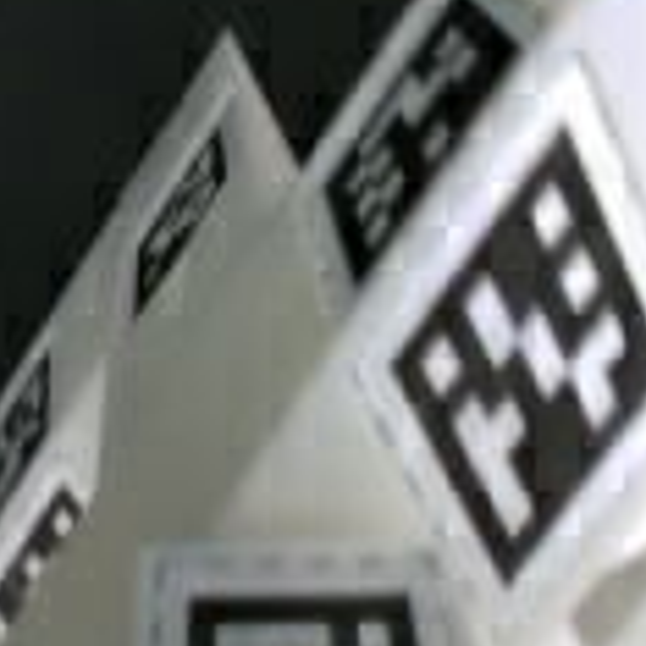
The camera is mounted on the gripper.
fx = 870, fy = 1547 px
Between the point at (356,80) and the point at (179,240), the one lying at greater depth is the point at (356,80).
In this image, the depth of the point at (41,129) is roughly 172 millimetres.
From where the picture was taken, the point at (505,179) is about 82 millimetres away.
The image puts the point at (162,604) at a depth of 71 millimetres.
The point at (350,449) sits 85 millimetres from the camera.
